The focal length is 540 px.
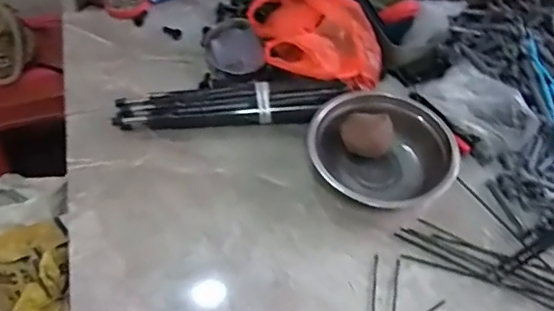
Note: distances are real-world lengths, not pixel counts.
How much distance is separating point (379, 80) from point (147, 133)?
39.0 cm

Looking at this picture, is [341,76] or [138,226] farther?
[341,76]

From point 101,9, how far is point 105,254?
0.50 metres

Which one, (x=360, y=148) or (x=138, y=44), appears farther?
(x=138, y=44)

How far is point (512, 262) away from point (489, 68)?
1.067 ft

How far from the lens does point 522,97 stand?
794mm

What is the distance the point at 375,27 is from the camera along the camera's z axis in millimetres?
921

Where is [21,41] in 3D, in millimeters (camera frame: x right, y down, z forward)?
(-595, -267, 1259)

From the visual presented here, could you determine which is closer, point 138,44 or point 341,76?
point 341,76

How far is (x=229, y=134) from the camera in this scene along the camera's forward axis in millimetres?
822

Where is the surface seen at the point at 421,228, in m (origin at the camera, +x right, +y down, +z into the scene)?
(0.195, 0.098, 0.724)

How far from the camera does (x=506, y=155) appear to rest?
80.0 centimetres

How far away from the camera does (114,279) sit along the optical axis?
0.68 m

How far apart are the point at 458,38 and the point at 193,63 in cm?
44.9

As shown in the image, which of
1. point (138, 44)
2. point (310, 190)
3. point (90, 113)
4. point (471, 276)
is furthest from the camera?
point (138, 44)

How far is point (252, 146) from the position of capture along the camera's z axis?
810 millimetres

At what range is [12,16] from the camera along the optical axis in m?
1.22

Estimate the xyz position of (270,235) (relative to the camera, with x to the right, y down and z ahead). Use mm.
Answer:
(-9, 107, 717)

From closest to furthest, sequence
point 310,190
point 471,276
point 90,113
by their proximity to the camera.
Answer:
point 471,276, point 310,190, point 90,113

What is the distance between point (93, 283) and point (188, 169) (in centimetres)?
20.6

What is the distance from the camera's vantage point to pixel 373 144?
775 millimetres

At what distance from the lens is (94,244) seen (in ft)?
2.31
